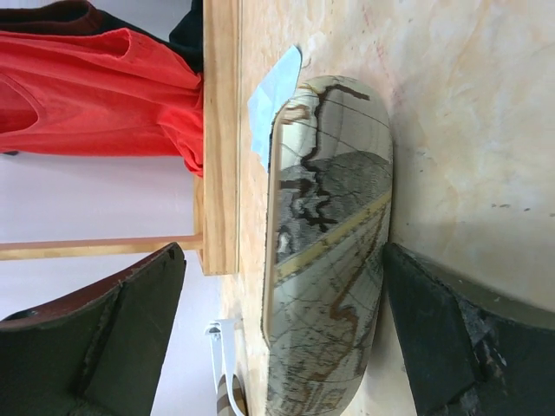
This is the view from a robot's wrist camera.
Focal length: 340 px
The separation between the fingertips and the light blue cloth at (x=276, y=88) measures 213 mm.
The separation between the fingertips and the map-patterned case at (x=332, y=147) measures 52 mm.
